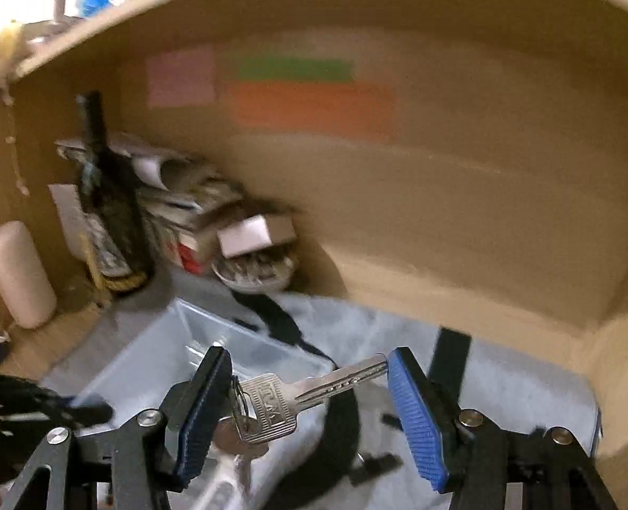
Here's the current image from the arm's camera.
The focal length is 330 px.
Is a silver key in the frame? Yes.
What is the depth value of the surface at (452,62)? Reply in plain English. The camera is separated from the surface at (452,62) by 257mm.
